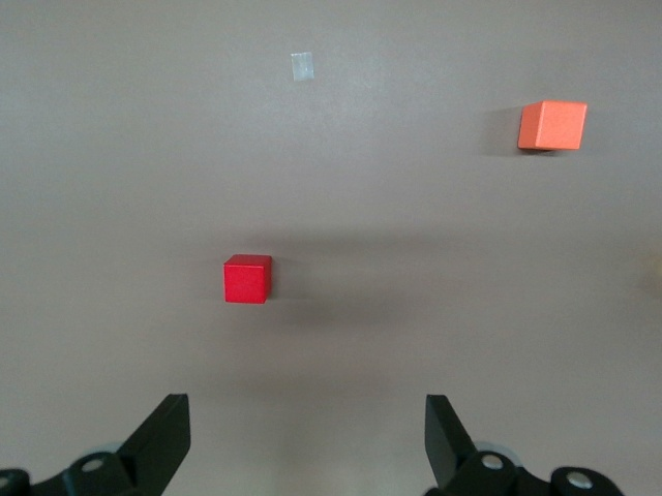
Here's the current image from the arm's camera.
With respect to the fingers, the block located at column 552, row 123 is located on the right.
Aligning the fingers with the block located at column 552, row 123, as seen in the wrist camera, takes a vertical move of 17.8 centimeters up.
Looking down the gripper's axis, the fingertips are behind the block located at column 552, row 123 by 28.3 centimeters.
